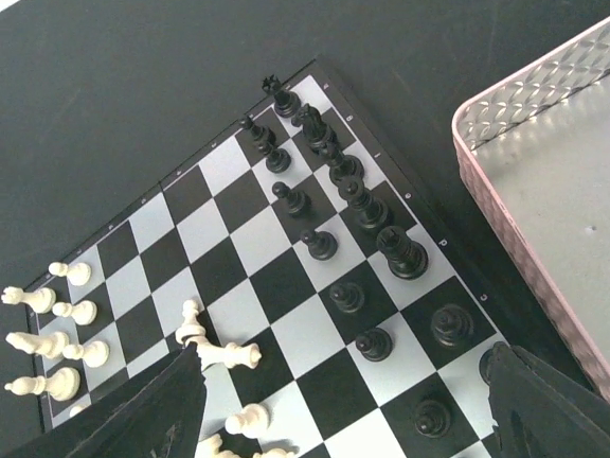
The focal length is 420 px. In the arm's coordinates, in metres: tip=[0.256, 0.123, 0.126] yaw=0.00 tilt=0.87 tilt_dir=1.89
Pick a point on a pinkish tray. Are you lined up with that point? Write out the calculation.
Pinkish tray: at (551, 62)
Going straight down, the gripper lands at: (424, 376)
Gap right in the image ≈ 0.070 m
Gap up in the image ≈ 0.130 m
Image right, in the arm's axes = (cos(yaw), sin(yaw)) = (cos(0.00), sin(0.00)) = (1.000, 0.000)
Image up, in the arm's axes = (-sin(yaw), cos(yaw)) = (0.000, 1.000)
Move = gap right * image right + gap up * image up = 0.070 * (1.000, 0.000) + 0.130 * (0.000, 1.000) = (0.070, 0.130) m
New position = tip + move = (0.256, 0.123) + (0.070, 0.130) = (0.326, 0.253) m
Length of the move = sqrt(0.070^2 + 0.130^2) = 0.148 m
Lined up (within 0.02 m)? 0.148 >= 0.02, so no
